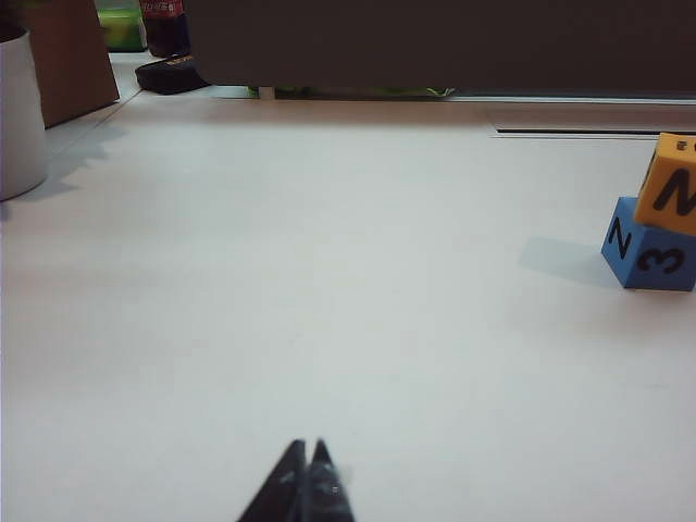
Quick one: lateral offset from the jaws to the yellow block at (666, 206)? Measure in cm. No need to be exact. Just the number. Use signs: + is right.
21
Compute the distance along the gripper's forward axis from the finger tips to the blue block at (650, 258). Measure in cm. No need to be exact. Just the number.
25
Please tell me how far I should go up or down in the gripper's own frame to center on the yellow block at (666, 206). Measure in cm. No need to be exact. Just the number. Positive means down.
5
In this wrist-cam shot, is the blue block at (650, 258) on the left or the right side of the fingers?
right
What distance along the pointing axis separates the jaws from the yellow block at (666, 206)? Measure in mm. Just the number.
245
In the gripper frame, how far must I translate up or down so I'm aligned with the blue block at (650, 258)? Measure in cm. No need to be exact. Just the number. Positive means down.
9
